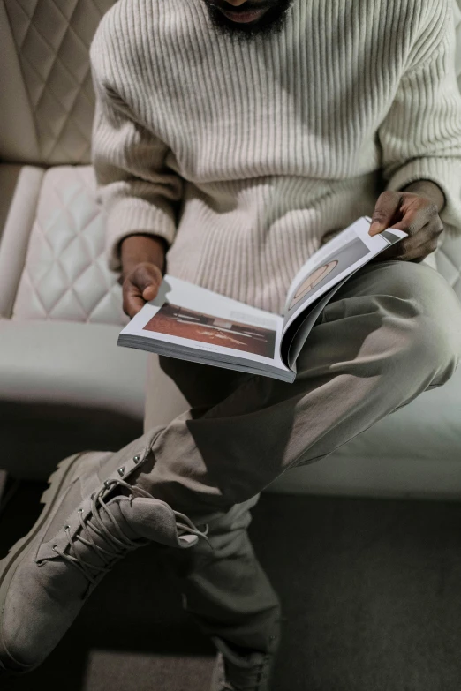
Please determine how far apart the ribbed knit sleeve seen at x=128, y=164 and the trouser leg seen at x=227, y=548 are.
Options: 36 centimeters | 24 centimeters | 53 centimeters | 79 centimeters

53 centimeters

The open book closer than 200 centimeters to the lens?
Options: Yes | No

Yes

Is the sweater cuff seen at x=136, y=223 nearer the camera than the book page seen at x=207, y=324, or is it the reverse?
Options: the sweater cuff | the book page

the book page

Length of the straight line joining point x=375, y=480 and the sweater cuff seen at x=136, y=223?
Options: 52 centimeters | 34 centimeters

52 centimeters

What depth would a depth sensor at the camera report for the sofa cushion seen at x=69, y=254?
Options: 54 centimeters | 25 centimeters | 117 centimeters | 11 centimeters

117 centimeters

Find the real distance, not the image one, between the sofa cushion seen at x=69, y=254 and the open book seen at x=245, y=323.
Options: 21 centimeters | 39 centimeters

39 centimeters

